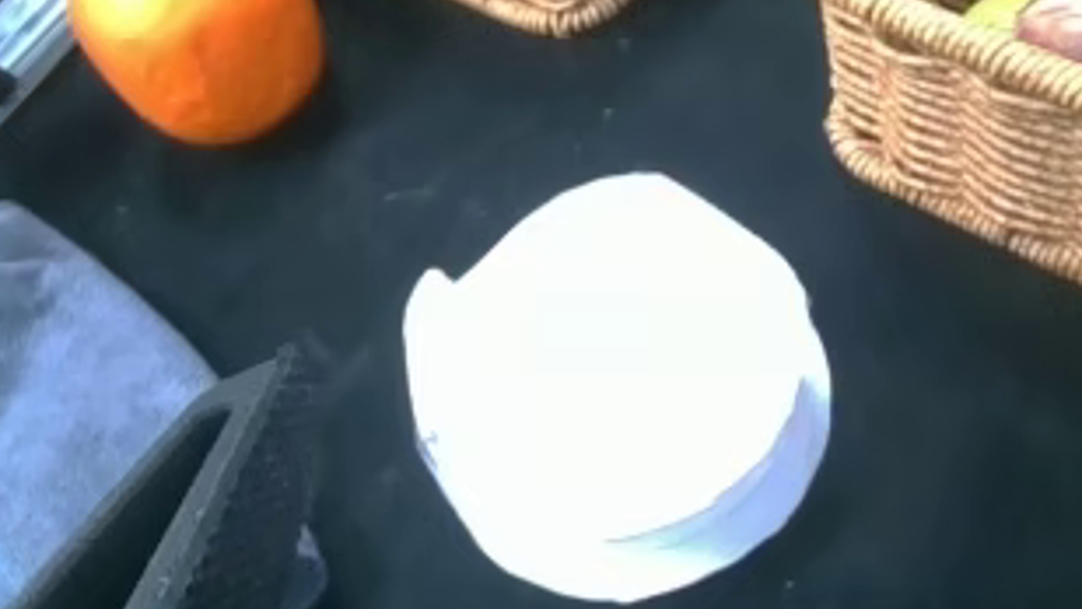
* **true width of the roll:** 100 millimeters
